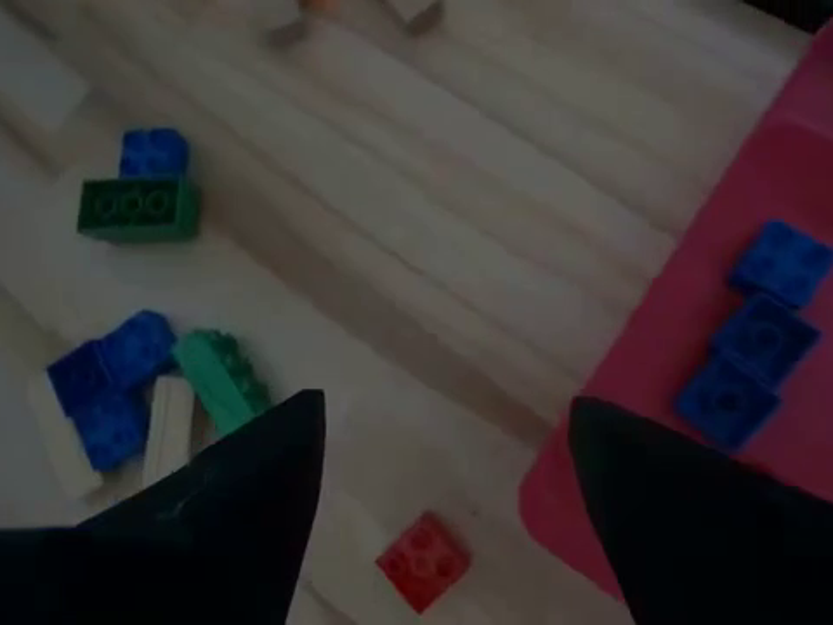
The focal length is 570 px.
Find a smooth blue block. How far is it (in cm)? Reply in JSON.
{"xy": [136, 348], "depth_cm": 30.5}
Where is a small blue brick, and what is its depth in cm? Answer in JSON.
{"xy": [787, 263], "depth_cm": 25.6}
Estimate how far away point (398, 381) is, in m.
0.30
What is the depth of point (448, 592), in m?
0.28
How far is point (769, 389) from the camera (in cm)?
24.4
